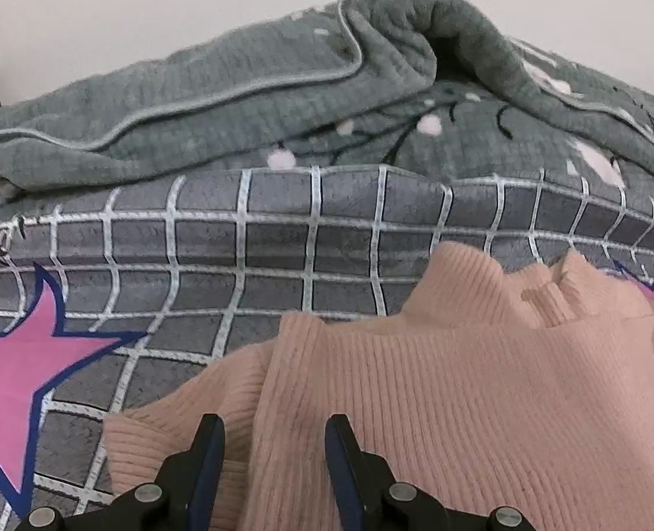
Point to a pink ribbed knit sweater. (485,424)
Point to a grey checked blanket. (280,254)
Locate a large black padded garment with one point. This photo doesn't show any large black padded garment.
Which is at less depth: the point at (289,302) or the rumpled grey-green quilt at (221,113)? The point at (289,302)
